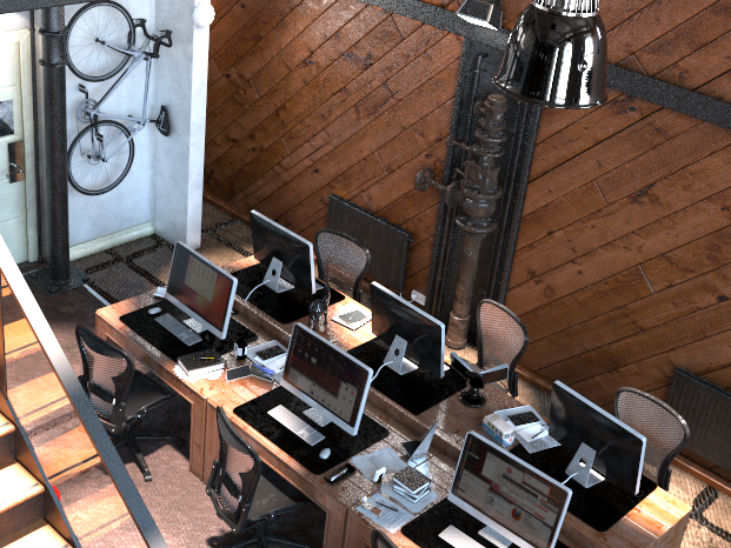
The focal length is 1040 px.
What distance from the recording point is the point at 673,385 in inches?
314

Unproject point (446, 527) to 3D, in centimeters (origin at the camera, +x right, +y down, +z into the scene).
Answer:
(48, 150, 628)

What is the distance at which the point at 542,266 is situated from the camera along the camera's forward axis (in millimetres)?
8596

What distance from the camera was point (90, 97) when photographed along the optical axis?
30.9 feet

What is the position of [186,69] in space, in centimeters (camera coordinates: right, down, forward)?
(-164, -187, 949)

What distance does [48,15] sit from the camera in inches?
329

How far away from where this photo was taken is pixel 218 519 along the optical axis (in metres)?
7.20

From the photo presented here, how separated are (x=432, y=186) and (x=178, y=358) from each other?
2.82 m

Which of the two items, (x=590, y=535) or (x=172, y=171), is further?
(x=172, y=171)

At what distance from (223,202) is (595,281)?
14.9 ft

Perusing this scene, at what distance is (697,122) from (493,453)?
288 cm

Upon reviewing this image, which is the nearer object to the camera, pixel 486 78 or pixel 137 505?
pixel 137 505

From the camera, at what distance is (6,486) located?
5.34 meters

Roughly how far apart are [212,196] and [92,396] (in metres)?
4.33

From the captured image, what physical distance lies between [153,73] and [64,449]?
5.47 meters

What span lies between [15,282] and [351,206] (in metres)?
5.13

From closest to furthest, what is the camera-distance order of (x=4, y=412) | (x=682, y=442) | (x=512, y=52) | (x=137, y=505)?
(x=512, y=52) < (x=137, y=505) < (x=4, y=412) < (x=682, y=442)

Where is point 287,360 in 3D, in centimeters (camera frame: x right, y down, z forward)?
(-52, 58, 712)

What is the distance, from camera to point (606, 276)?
8.20 meters

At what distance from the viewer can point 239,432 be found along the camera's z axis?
6.96 meters

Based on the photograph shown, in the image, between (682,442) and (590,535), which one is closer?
(590,535)

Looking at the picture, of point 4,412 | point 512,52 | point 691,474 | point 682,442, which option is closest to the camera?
point 512,52

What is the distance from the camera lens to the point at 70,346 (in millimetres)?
8760
